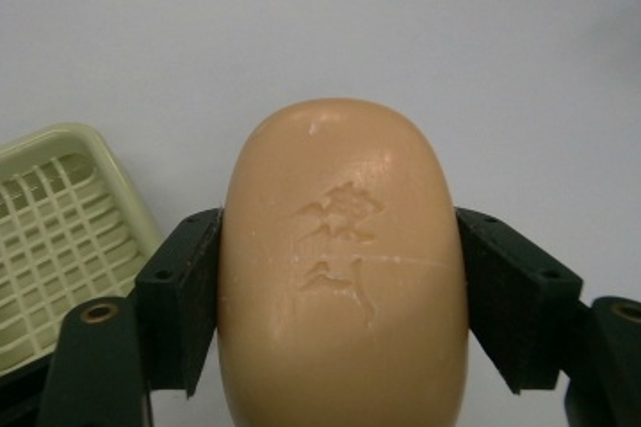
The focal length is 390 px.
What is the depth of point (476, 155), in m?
0.22
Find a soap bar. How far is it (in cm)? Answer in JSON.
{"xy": [344, 322], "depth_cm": 7.2}
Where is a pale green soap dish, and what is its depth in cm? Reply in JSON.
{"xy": [40, 239], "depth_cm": 17.4}
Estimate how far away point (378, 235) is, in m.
0.08
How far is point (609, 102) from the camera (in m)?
0.24
